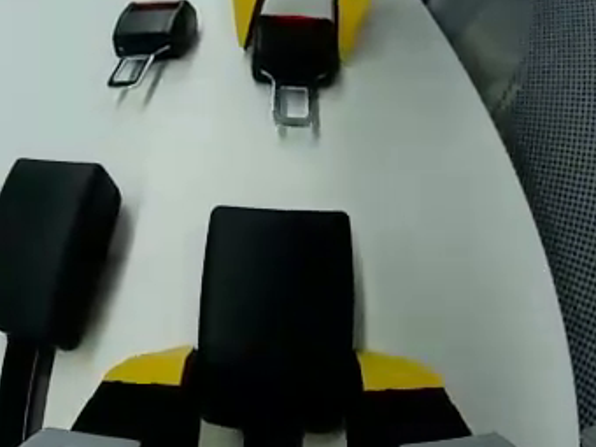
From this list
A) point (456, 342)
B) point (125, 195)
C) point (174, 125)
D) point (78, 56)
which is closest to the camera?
point (456, 342)

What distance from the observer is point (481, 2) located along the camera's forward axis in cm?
23.9

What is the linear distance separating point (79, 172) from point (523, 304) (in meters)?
0.206

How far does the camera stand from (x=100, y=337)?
0.130m

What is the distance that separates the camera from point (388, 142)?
0.194 meters

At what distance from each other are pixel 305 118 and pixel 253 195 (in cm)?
5.5

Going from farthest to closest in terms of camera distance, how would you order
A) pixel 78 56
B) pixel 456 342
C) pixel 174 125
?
pixel 78 56, pixel 174 125, pixel 456 342

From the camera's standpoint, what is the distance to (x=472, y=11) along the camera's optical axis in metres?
0.249

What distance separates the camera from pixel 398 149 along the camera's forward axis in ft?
0.631

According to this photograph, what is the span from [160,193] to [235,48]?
0.123 metres

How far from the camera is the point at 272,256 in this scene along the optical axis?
12.0 centimetres

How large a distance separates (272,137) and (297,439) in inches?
5.58

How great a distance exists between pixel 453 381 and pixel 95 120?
0.224 meters

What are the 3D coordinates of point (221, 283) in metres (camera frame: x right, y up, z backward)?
(-0.023, -0.019, -0.114)

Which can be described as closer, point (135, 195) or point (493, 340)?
point (493, 340)

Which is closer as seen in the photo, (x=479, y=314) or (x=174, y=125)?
(x=479, y=314)

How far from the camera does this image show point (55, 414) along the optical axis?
11.1 cm

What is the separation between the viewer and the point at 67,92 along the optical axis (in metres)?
0.196

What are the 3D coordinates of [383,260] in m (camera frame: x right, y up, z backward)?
(0.037, -0.017, -0.160)

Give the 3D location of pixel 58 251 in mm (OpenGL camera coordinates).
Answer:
(-87, -13, -116)

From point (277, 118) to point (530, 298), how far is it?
16.0cm

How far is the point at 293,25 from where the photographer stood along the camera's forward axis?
201 millimetres

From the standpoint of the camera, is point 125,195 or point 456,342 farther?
point 125,195
